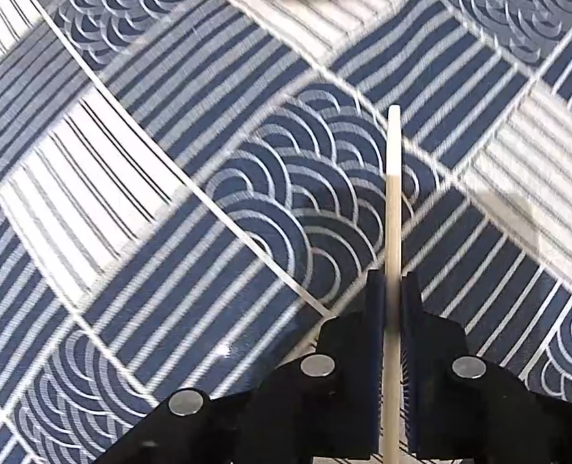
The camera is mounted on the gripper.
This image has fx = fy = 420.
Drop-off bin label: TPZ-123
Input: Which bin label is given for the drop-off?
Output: TPZ-123
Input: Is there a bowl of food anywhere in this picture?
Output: No, there is no bowl of food in view.
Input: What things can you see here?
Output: A black gripper, a thin pale stick and a patterned cloth.
Input: What's the as-the-crow-flies distance from the surface at <111, 97> to the patterned tablecloth at <151, 147>? Roughly is fine.
Output: The surface at <111, 97> and the patterned tablecloth at <151, 147> sit about 36 mm from each other.
Input: Give the 3D distance separating the pale wooden chopstick at <393, 181> and the surface at <65, 286>. Roughly is fine.
Output: The distance of the pale wooden chopstick at <393, 181> from the surface at <65, 286> is about 140 mm.
Input: Of the surface at <294, 409> and the pale wooden chopstick at <393, 181>, which one is farther from the camera?
Output: Of the pale wooden chopstick at <393, 181> and the surface at <294, 409>, the more distant from the viewpoint is the pale wooden chopstick at <393, 181>.
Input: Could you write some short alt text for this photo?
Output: A black gripper holds a thin pale stick with a white tip above a blue and white patterned cloth.
